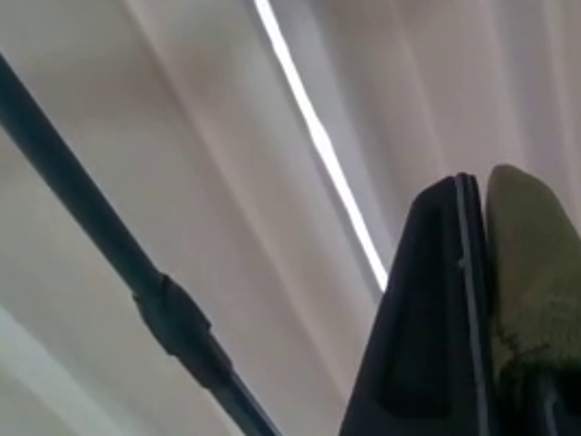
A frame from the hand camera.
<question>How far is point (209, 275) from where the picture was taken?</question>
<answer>85.6 cm</answer>
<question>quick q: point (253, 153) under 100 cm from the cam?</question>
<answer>yes</answer>
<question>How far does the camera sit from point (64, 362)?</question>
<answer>93.2 cm</answer>
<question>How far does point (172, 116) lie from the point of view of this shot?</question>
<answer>72.9 cm</answer>
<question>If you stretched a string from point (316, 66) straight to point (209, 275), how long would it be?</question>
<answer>30.6 cm</answer>
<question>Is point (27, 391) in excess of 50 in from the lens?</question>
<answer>no</answer>
